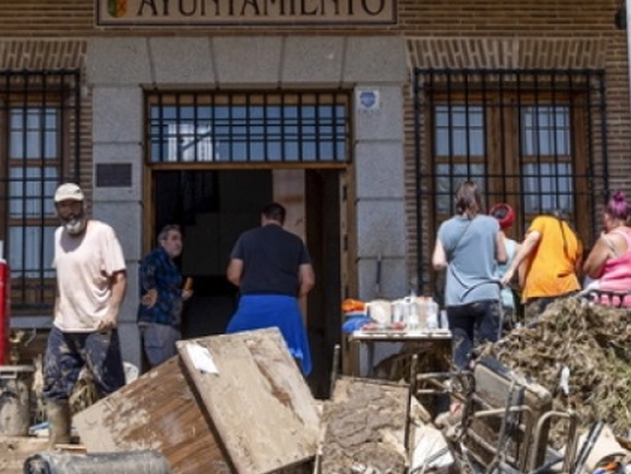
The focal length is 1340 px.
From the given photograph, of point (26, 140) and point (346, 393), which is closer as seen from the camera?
point (346, 393)

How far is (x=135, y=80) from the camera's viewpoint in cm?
1167

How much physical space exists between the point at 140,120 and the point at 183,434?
4.49m

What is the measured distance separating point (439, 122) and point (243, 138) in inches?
69.0

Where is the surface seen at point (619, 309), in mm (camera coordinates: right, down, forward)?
(2077, 497, 9071)

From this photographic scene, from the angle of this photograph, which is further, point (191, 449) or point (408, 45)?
point (408, 45)

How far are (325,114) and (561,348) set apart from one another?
3909 millimetres

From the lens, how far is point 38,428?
9.54 m

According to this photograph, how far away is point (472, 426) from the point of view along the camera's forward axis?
24.9ft

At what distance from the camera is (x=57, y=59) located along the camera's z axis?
11.8 meters

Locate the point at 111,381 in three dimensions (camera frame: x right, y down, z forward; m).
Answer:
(-1.31, 0.93, 8.76)

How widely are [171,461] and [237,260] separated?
2.38 meters

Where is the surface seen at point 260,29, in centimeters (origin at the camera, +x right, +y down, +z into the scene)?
(-48, -182, 1182)

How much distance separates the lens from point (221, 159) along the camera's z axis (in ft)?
39.0

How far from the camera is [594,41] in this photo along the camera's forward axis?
11.9m

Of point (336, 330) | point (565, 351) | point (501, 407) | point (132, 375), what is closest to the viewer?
point (501, 407)

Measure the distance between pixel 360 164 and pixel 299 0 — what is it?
1581 millimetres

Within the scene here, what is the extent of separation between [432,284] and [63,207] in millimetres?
3910

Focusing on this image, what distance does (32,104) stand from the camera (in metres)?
12.0

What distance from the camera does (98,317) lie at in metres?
8.70

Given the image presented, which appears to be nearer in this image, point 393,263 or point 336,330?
point 393,263

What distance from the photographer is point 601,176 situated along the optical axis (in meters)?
11.7

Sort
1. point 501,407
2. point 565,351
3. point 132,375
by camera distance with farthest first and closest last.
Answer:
point 132,375 > point 565,351 > point 501,407
